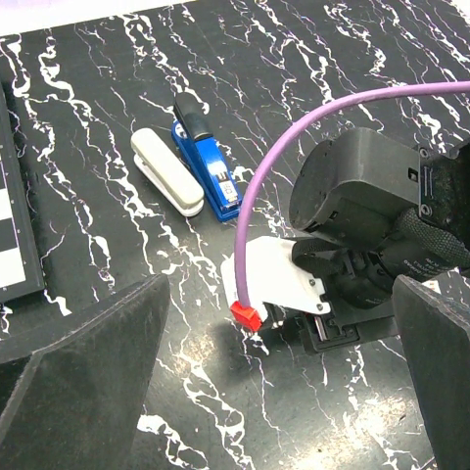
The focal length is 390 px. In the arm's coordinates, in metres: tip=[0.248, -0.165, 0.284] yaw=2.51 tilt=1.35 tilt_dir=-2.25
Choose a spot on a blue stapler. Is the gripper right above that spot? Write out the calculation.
Blue stapler: pixel (191, 132)
Going straight down, the gripper lands at: (226, 374)
Gap right in the image ~ -0.062 m
Gap up in the image ~ 0.251 m
Image right, in the arm's axes = (cos(yaw), sin(yaw)) = (cos(2.51), sin(2.51)) = (-0.807, 0.590)
Image up, in the arm's axes = (-sin(yaw), cos(yaw)) = (-0.590, -0.807)
Move = gap right * image right + gap up * image up = -0.062 * (-0.807, 0.590) + 0.251 * (-0.590, -0.807) = (-0.098, -0.239) m
New position = tip + move = (0.248, -0.165) + (-0.098, -0.239) = (0.150, -0.404) m
Length of the move = sqrt((-0.098)**2 + (-0.239)**2) = 0.258 m
Lined up (within 0.02 m)? 0.258 >= 0.02, so no
